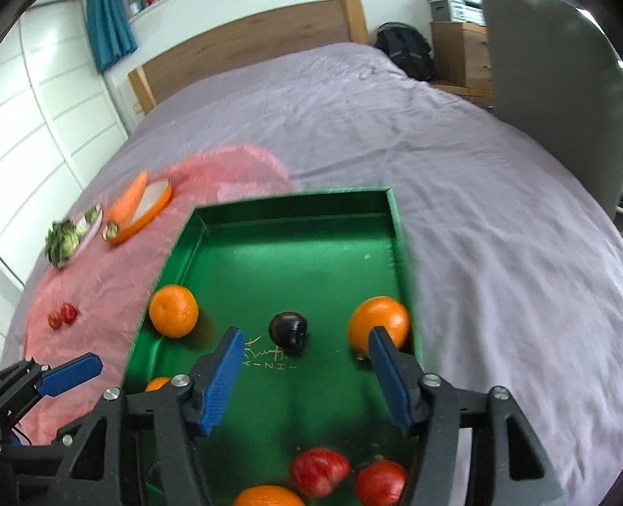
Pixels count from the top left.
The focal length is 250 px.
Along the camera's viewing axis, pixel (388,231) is 9.2 inches out.
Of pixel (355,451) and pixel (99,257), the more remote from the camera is pixel (99,257).
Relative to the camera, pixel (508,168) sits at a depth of 10.2 inches.
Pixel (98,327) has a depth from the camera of 8.5 inches.
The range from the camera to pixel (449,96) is 19.3 inches.
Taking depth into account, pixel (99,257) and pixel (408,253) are 19.0 inches apart.
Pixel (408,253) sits 8.4 inches from the camera.
